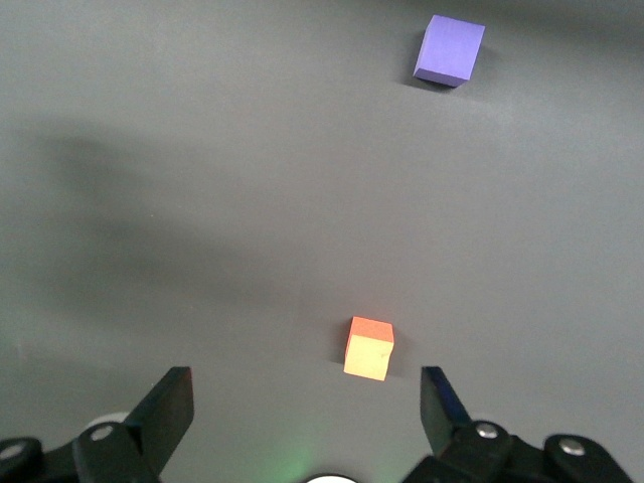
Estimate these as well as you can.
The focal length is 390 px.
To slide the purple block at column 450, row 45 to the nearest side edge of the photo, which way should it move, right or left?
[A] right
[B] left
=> A
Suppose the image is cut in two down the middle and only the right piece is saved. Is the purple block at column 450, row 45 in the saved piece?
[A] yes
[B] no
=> A
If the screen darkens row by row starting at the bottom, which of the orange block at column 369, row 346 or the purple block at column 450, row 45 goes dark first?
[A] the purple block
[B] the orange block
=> B
